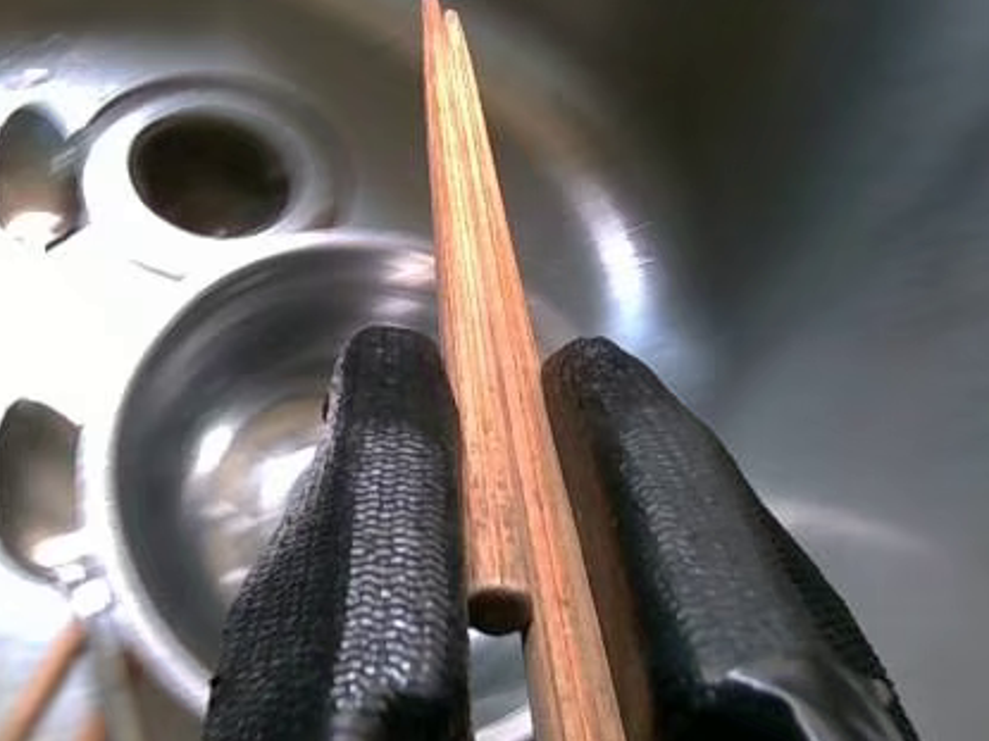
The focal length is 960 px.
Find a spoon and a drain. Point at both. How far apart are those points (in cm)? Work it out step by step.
Spoon: pixel (32, 177), depth ≈ 36.3 cm
Drain: pixel (210, 177), depth ≈ 38.7 cm
Difference across the image ≈ 6.3 cm
Depth difference = 38.7 - 36.3 = 2.4 cm
Distance = sqrt(difference across the image^2 + depth difference^2) = sqrt(6.3^2 + 2.4^2) = 6.7 cm
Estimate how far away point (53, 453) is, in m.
0.298
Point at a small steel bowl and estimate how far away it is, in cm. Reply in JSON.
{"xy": [201, 441], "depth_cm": 29.4}
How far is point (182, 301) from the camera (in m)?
0.288
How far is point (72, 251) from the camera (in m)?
0.350
